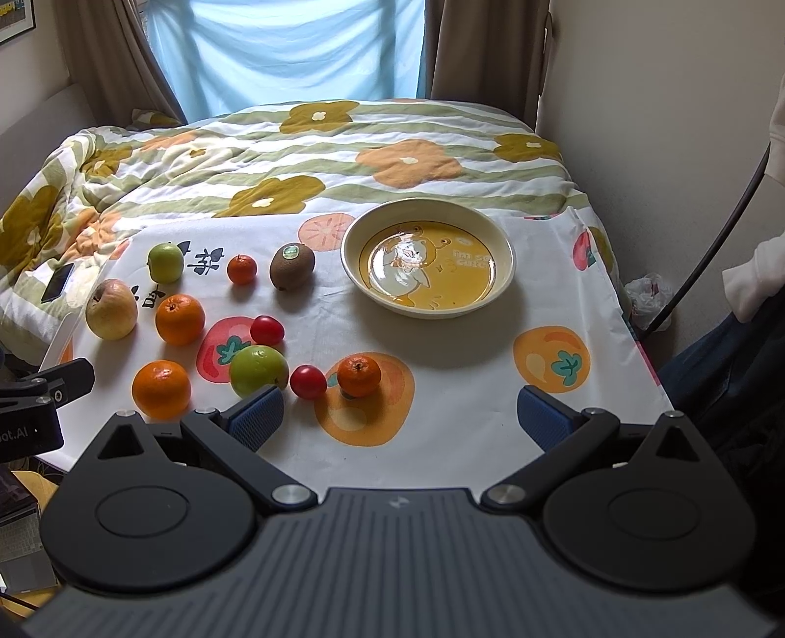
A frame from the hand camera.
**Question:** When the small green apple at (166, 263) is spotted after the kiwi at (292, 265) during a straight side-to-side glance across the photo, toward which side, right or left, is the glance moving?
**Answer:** left

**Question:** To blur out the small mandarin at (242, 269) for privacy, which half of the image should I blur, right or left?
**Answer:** left

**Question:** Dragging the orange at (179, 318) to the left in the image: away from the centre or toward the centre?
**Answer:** away from the centre

